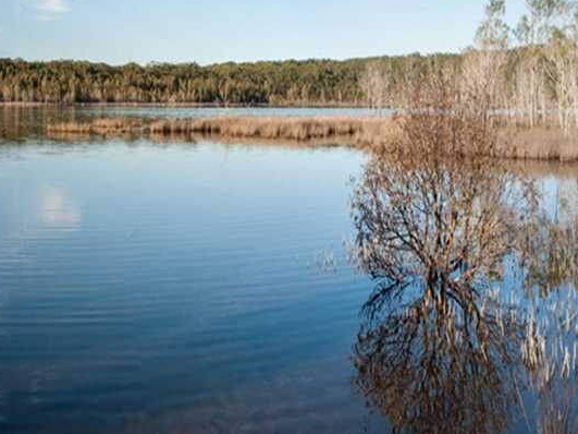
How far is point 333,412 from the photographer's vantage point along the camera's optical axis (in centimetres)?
635

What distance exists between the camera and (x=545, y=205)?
18074mm

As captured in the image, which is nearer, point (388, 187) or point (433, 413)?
point (433, 413)

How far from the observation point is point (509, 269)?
11724 millimetres

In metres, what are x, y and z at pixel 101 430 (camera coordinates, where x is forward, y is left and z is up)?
(5.89, 1.57, -1.78)

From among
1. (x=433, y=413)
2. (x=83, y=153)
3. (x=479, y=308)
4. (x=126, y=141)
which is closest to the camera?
(x=433, y=413)

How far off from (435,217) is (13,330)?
5949 mm

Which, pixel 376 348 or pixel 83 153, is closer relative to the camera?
pixel 376 348

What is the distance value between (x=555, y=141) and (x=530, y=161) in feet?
9.64

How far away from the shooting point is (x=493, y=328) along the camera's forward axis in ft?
28.4

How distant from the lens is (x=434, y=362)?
7.58 metres

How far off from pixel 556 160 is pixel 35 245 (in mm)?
26273

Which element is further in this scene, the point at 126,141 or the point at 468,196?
the point at 126,141

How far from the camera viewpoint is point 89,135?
48.5 metres

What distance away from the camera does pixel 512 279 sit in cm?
1107

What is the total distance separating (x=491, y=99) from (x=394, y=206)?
2216 mm

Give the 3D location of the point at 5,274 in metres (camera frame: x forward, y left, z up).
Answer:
(10.97, 4.42, -0.89)

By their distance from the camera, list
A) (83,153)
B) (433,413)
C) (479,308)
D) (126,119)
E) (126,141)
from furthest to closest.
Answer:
(126,119)
(126,141)
(83,153)
(479,308)
(433,413)

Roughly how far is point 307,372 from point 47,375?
103 inches

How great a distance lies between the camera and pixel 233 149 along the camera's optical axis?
38.0 m

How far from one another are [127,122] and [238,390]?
188 feet

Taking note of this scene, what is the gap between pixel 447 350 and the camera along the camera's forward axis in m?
7.92

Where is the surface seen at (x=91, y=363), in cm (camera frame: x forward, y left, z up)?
(742, 208, -154)
